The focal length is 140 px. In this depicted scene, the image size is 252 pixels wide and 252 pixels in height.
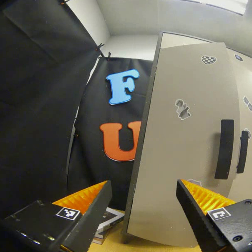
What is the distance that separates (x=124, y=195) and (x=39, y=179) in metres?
0.555

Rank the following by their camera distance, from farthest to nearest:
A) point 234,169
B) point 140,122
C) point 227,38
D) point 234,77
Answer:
1. point 227,38
2. point 140,122
3. point 234,77
4. point 234,169

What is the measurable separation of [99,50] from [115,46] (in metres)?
1.088

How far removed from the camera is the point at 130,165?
0.824m

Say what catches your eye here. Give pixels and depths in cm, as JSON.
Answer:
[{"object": "books", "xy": [107, 220], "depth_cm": 45.8}]

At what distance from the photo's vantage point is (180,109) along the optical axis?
12.71 inches

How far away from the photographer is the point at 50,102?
2.190 ft

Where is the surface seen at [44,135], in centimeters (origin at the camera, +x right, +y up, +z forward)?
(-46.1, -6.3, 64.3)

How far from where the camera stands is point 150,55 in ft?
5.902

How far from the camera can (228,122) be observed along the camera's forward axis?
0.243 metres

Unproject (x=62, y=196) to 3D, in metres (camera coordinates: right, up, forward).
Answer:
(-0.490, -0.579, 0.774)

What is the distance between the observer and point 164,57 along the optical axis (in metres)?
0.390

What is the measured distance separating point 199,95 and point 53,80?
29.57 inches

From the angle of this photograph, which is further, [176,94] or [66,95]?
[66,95]

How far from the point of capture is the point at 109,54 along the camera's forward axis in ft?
3.959

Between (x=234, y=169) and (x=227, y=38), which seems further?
(x=227, y=38)

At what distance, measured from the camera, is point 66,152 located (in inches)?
33.12

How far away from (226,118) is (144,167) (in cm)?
25.1
